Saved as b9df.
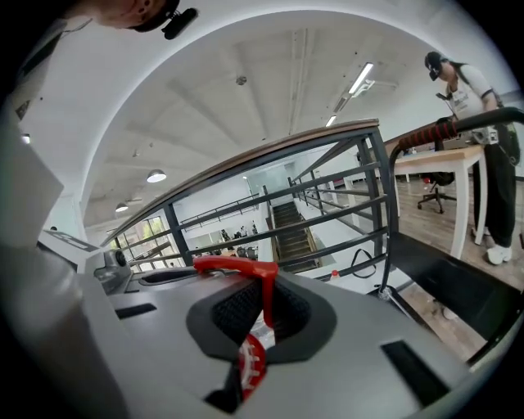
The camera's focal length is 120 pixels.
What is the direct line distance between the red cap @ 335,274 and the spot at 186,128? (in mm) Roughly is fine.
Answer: About 4829 mm
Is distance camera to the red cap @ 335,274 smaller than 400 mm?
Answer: No
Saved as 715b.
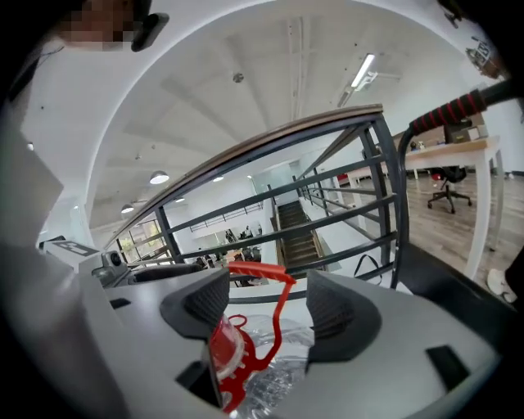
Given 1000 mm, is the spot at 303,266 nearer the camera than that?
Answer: Yes
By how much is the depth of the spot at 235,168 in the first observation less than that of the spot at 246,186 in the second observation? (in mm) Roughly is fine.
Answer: 6116 mm
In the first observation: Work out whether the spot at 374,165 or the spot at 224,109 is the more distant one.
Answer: The spot at 224,109
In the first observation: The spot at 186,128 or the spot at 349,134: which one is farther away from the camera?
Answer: The spot at 186,128
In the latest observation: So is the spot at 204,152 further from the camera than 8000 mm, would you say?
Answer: No
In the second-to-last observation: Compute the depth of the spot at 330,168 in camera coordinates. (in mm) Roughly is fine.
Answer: About 5376 mm
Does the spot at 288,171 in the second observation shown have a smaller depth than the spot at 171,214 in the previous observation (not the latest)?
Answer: No
